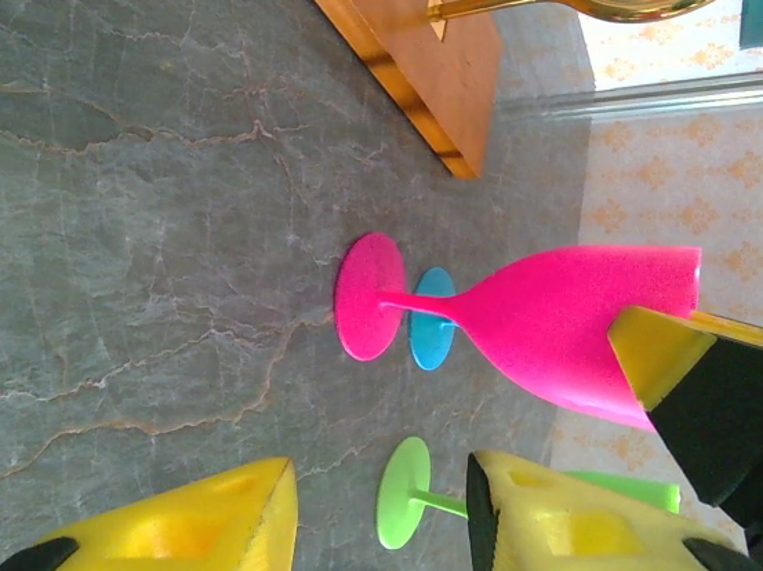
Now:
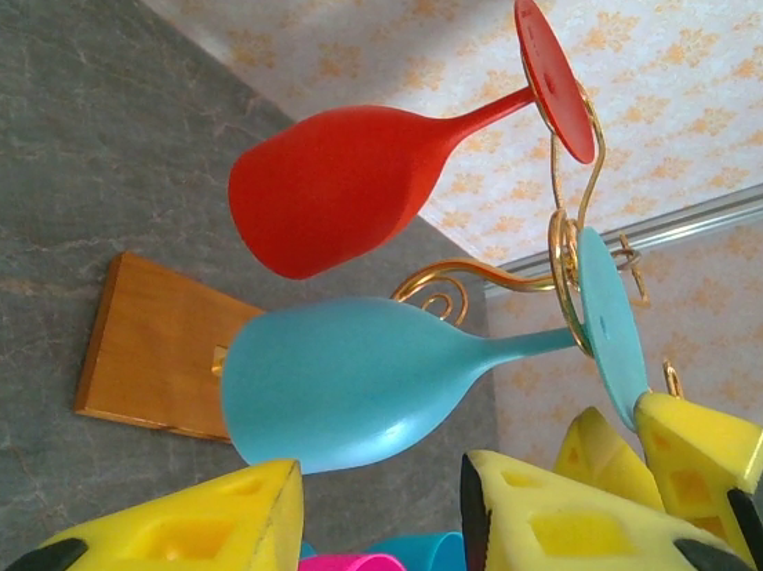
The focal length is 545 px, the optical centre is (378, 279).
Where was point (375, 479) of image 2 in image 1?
[502, 248]
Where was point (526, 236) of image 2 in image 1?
[666, 54]
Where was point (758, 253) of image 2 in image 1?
out of view
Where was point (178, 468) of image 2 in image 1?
[369, 123]
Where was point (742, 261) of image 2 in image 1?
out of view
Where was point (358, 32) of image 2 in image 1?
out of view
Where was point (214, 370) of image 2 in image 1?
[428, 14]
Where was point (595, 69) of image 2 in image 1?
out of view
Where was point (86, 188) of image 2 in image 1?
out of view
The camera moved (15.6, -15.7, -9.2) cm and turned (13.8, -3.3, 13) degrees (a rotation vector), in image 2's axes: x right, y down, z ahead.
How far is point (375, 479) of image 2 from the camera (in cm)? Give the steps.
Same point in image 1: (502, 248)
Lens distortion: small
Corrected for the turn = (502, 248) rotated by (-13.8, 3.3, -13) degrees = (541, 348)
Shift in x = 541 - 375 = 166 px
Pixels from centre = 541 - 378 = 163 px
Depth = (focal length * move right - pixels from centre * move ahead) / shift = (545 * 15.6 - 163 * (-9.2)) / 166 = (8502 - (-1499.6)) / 166 = 10001.6 / 166 = 60.3 cm
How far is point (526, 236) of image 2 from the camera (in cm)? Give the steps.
Same point in image 1: (666, 54)
Lens distortion: small
Corrected for the turn = (666, 54) rotated by (-13.8, 3.3, -13) degrees = (641, 133)
Shift in x = 641 - 526 = 115 px
Pixels from centre = 641 - 378 = 263 px
Depth = (focal length * move right - pixels from centre * move ahead) / shift = (545 * 15.6 - 263 * (-9.2)) / 115 = (8502 - (-2419.6)) / 115 = 10921.6 / 115 = 95.0 cm
